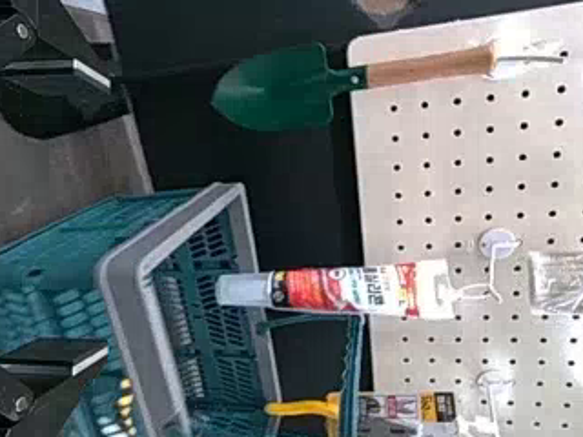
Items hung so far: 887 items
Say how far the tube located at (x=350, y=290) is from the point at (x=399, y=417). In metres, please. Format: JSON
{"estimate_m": 0.157}

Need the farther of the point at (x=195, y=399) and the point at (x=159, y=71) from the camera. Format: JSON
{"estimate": "point at (x=195, y=399)"}

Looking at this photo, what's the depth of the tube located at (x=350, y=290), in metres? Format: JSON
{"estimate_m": 0.346}

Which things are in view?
I see a trowel, a tube, a basket, a pegboard with hooks, a yellow-handled tool and parts of my gripper.

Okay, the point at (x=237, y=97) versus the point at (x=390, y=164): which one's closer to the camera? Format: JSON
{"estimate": "point at (x=237, y=97)"}

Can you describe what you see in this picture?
The view, which looks turned sideways, shows a pegboard with a green trowel, a red-and-white tube and a yellow-handled tool hanging from it, next to a teal basket with a grey rim.

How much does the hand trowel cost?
I can't tell the trowel's price from this photo.

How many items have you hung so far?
887 items

